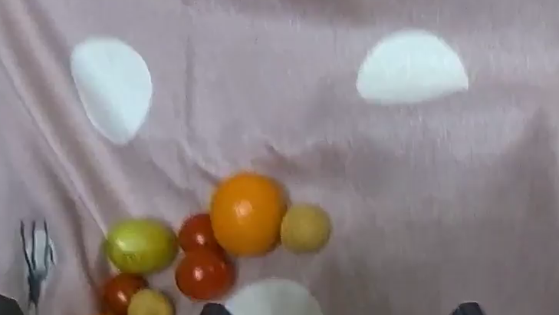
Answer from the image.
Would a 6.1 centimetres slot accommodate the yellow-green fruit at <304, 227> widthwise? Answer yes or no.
Yes.

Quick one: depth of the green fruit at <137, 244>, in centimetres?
About 25.7 centimetres.

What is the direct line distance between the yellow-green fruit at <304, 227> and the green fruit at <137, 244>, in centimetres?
My estimate is 10.1 centimetres.

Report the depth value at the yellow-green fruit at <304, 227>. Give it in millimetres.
Maybe 243 millimetres.

